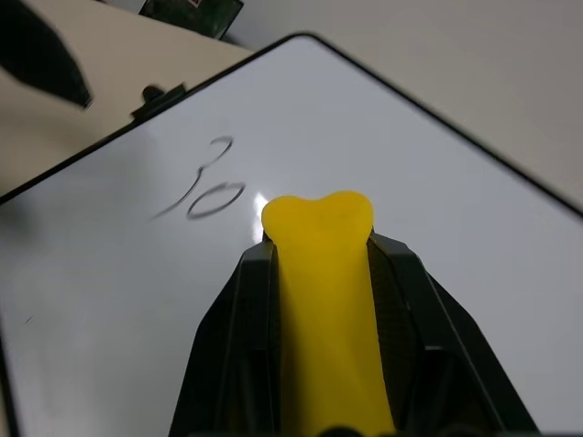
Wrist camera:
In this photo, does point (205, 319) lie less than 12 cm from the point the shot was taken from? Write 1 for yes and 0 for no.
1
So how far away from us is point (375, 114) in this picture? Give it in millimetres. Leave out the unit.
184
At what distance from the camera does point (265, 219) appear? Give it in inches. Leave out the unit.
4.0
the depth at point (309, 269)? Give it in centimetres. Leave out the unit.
9.3
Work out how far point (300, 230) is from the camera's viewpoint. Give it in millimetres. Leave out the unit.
100
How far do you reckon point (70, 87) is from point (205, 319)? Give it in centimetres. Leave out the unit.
14.4
